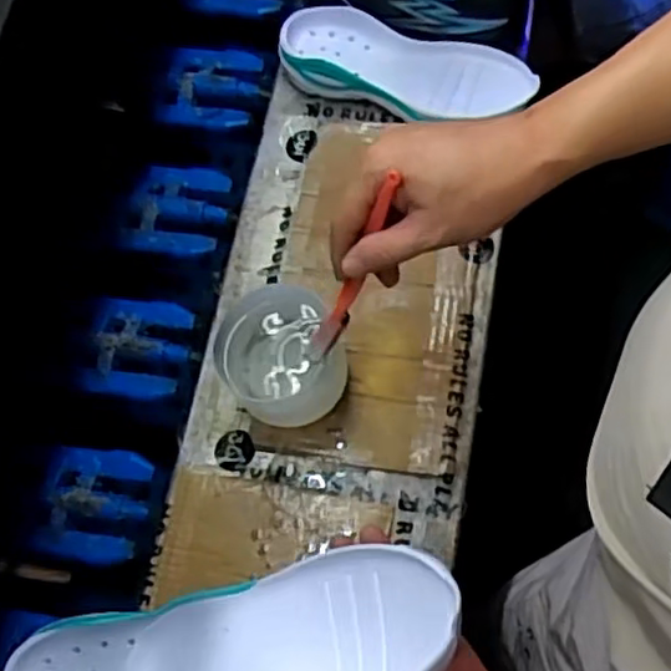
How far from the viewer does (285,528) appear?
619 mm

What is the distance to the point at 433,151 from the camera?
0.415 meters

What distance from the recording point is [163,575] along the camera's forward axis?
0.616m

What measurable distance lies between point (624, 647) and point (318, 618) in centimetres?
20.5

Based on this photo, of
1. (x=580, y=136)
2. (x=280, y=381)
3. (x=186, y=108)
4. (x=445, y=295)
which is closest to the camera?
(x=580, y=136)

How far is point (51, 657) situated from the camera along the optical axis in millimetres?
588

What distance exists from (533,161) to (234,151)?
2.039ft

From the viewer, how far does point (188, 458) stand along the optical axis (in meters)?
0.653

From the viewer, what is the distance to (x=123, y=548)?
669 millimetres

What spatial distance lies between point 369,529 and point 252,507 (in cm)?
9.4

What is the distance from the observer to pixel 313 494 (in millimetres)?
627

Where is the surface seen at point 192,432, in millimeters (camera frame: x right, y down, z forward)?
(-116, 81, 664)

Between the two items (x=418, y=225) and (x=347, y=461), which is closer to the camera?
(x=418, y=225)

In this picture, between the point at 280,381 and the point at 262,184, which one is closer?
the point at 280,381

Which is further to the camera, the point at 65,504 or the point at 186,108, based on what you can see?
the point at 186,108

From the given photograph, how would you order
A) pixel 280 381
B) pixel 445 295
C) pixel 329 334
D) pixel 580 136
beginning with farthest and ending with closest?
1. pixel 445 295
2. pixel 280 381
3. pixel 329 334
4. pixel 580 136

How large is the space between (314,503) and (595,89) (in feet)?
1.235

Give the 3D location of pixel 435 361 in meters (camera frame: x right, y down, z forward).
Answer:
(0.083, 0.022, 0.646)

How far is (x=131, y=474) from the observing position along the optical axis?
2.270 ft

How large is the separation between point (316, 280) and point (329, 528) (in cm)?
21.1

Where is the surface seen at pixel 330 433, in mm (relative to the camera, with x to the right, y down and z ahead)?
(-3, 80, 638)

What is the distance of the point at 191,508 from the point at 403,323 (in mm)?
228

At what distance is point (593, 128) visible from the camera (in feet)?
1.309
